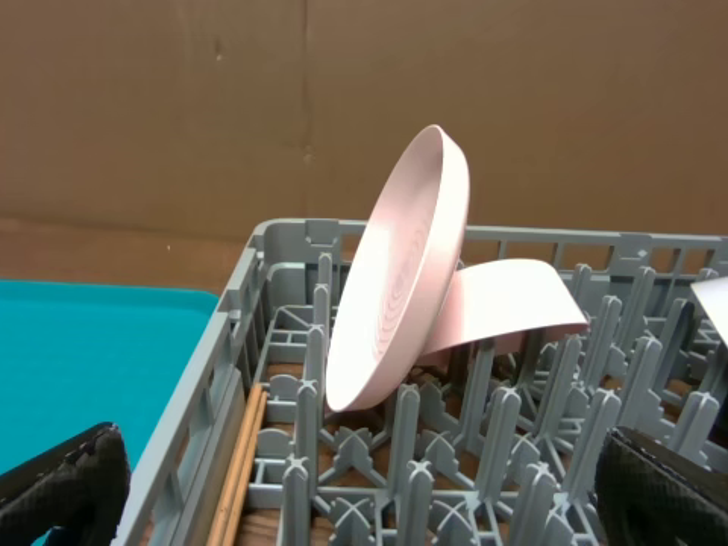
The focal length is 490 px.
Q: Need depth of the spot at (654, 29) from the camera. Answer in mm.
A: 503 mm
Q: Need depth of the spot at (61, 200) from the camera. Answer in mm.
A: 662 mm
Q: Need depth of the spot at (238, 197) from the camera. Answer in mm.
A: 628 mm
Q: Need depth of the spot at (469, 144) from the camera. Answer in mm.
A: 570 mm
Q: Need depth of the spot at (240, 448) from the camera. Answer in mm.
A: 291 mm
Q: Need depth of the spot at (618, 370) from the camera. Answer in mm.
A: 402 mm
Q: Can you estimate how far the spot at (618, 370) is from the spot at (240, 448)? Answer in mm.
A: 302 mm
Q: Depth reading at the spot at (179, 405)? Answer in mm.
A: 219 mm
